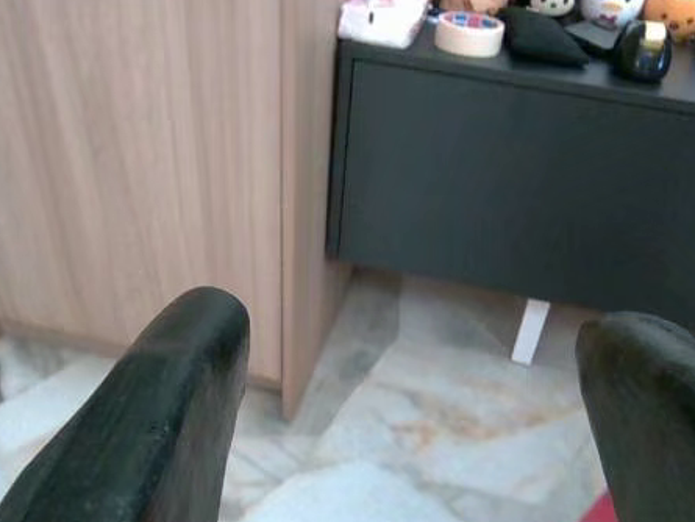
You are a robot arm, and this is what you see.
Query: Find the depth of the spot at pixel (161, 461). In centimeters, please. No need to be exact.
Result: Approx. 6 centimeters
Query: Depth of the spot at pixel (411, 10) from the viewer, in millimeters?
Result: Approx. 827 millimeters
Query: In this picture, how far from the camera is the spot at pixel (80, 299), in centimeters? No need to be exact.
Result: Approx. 98 centimeters
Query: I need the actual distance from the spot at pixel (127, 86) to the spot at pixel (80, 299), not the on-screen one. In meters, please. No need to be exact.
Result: Approx. 0.37 meters
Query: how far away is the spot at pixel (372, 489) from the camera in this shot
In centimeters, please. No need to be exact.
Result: Approx. 92 centimeters
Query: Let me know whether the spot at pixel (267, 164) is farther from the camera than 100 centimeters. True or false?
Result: False
